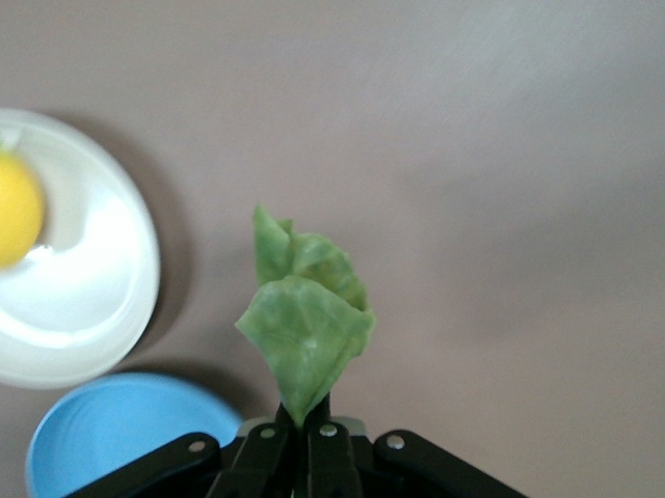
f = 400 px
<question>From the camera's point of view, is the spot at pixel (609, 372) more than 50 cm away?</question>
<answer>No.</answer>
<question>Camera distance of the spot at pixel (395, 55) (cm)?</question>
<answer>About 26.7 cm from the camera.</answer>
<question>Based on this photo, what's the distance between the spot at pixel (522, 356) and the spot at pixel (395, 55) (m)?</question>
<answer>Somewhere around 0.241 m.</answer>
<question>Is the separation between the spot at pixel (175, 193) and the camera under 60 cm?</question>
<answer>Yes.</answer>
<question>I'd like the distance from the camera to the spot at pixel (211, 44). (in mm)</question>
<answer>Roughly 270 mm.</answer>
